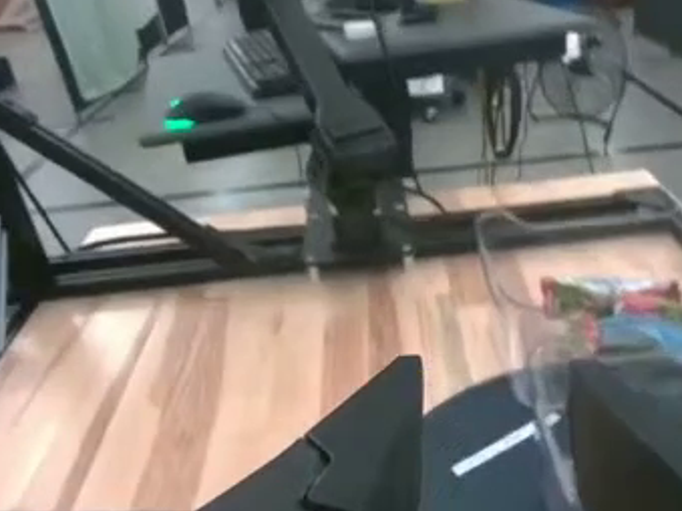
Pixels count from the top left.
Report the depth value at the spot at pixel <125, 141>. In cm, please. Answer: 402.2
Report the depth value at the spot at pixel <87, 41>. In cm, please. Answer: 467.5
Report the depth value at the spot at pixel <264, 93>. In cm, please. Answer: 116.6
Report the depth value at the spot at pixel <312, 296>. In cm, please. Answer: 71.2
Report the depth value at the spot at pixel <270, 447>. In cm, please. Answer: 52.4
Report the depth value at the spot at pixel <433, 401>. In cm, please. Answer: 53.9
